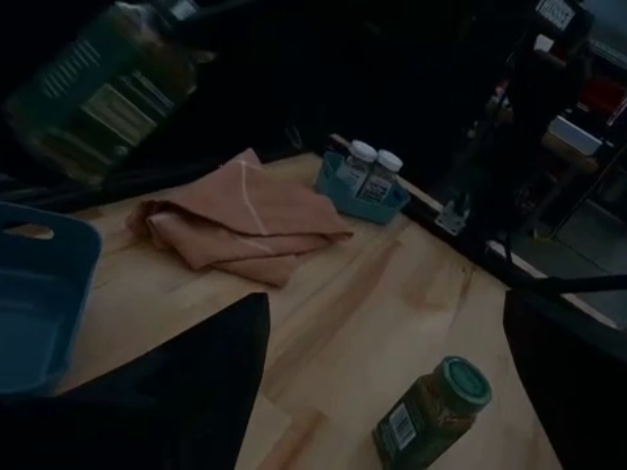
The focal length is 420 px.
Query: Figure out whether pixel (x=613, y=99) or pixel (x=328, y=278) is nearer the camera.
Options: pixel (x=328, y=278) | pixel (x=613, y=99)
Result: pixel (x=328, y=278)
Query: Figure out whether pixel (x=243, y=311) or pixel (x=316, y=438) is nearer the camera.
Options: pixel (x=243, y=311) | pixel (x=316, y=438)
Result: pixel (x=243, y=311)
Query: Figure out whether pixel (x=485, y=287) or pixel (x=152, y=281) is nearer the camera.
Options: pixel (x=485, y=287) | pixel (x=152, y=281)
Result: pixel (x=152, y=281)
